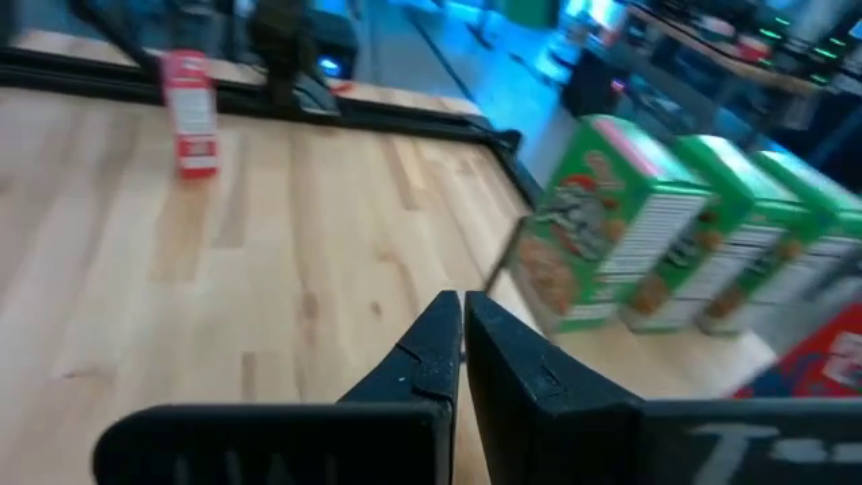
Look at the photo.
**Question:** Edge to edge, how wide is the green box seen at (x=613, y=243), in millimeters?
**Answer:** 79

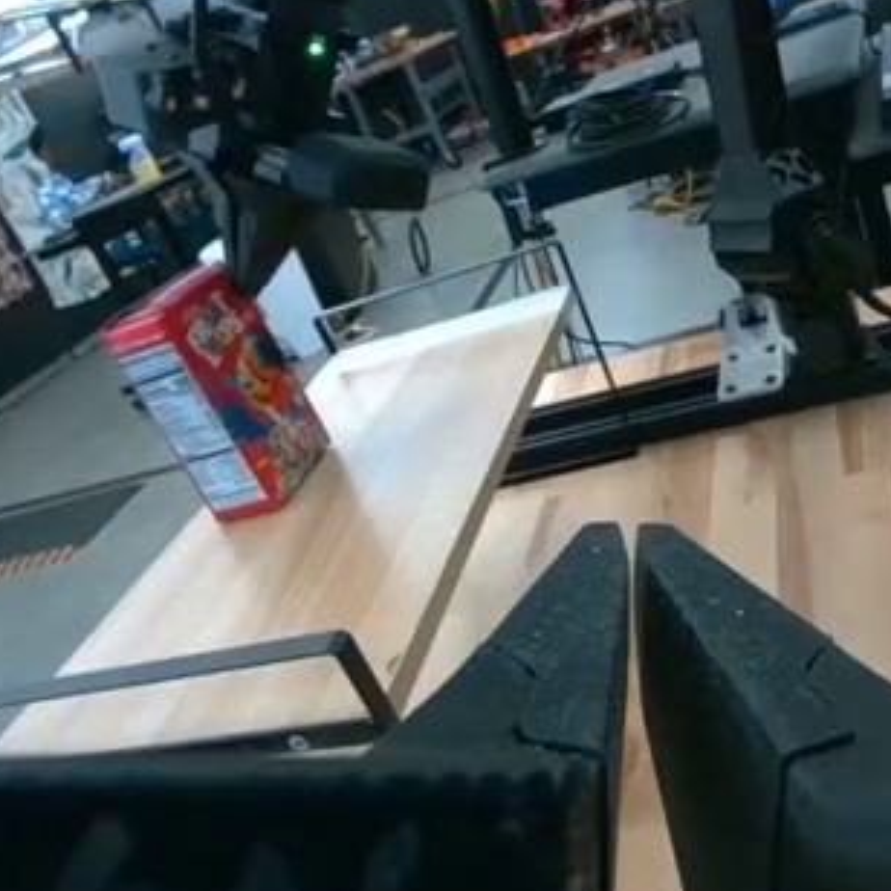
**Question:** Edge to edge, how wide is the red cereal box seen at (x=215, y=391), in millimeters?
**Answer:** 79

